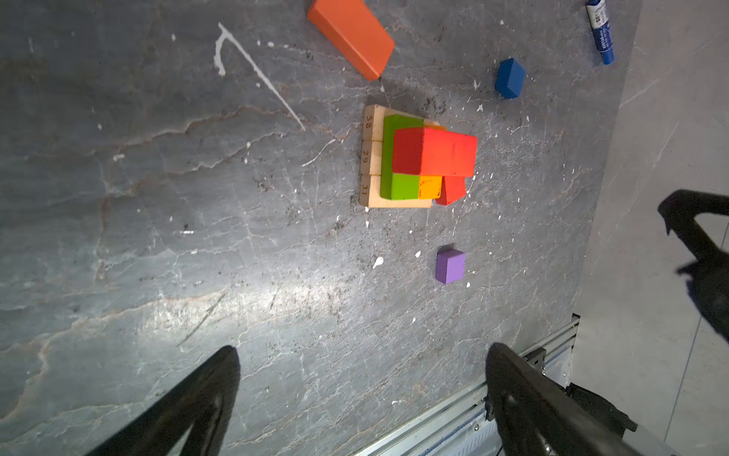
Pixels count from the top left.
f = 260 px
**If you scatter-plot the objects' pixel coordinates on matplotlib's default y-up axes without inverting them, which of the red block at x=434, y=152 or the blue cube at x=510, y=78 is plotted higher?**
the red block

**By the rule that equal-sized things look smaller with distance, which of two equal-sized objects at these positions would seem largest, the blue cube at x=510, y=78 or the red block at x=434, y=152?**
the red block

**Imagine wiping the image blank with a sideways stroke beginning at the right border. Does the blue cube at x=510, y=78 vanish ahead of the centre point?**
yes

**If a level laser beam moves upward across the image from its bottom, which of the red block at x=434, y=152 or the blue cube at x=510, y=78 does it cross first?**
the red block

